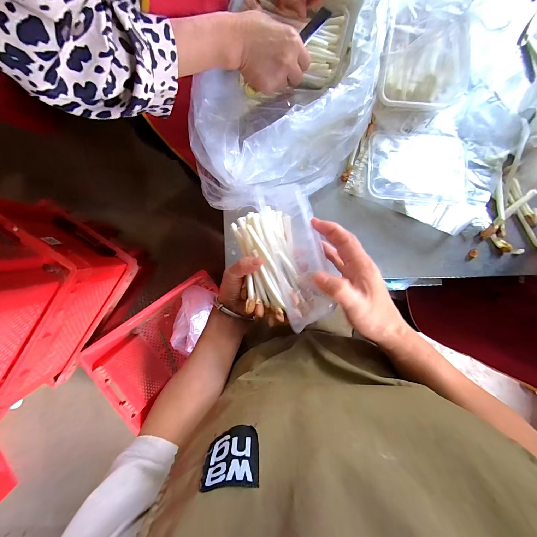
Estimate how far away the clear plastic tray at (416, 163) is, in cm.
41.8
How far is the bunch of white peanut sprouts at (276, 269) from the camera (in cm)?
32.1
